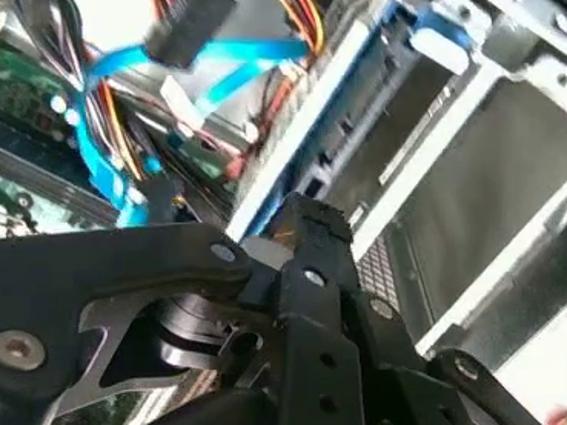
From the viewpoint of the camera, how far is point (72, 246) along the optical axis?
93 mm

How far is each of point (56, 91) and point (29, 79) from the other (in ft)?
0.050

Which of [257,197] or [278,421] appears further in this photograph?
[257,197]

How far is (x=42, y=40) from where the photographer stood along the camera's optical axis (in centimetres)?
25.9

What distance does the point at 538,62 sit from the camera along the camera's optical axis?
18.2cm

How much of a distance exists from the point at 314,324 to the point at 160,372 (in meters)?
0.029

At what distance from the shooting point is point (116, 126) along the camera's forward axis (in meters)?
0.286

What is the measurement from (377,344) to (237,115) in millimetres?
218

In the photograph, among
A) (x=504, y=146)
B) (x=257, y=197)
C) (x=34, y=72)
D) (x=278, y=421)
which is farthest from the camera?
(x=34, y=72)

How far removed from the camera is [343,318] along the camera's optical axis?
0.406 feet

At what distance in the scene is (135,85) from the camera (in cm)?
34.7

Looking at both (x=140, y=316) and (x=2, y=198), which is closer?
(x=140, y=316)

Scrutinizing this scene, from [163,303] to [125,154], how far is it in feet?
0.655

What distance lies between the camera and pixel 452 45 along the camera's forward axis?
6.89 inches

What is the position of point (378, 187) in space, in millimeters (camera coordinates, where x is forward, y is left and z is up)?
(207, -32, 8)

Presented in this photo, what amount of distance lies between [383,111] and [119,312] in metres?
0.125

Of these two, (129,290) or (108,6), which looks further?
(108,6)

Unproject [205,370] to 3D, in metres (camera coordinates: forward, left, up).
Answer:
(0.106, 0.014, -0.028)

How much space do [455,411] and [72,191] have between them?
295 mm

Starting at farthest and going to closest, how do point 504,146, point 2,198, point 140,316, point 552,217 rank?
point 2,198
point 504,146
point 552,217
point 140,316

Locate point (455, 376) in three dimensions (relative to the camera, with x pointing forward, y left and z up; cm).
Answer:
(11.4, -3.3, -3.1)

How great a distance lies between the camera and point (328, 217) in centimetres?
15.4

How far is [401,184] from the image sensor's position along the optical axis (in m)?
0.204
